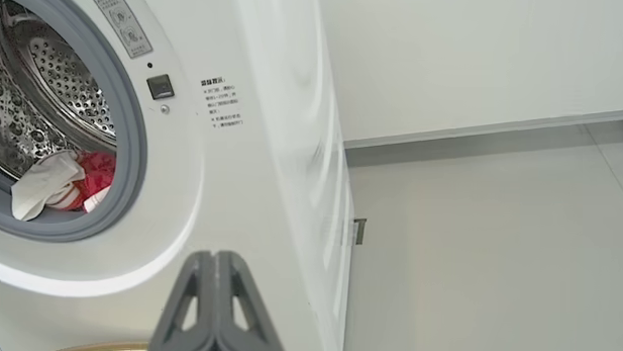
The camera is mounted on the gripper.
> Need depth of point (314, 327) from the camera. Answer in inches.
21.4 in.
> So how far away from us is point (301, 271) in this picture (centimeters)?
49.9 cm.
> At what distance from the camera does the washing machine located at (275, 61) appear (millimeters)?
442 mm.
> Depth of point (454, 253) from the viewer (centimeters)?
85.5 cm.
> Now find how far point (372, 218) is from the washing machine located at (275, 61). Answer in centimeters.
56.9 cm.
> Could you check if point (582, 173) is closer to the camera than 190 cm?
Yes.
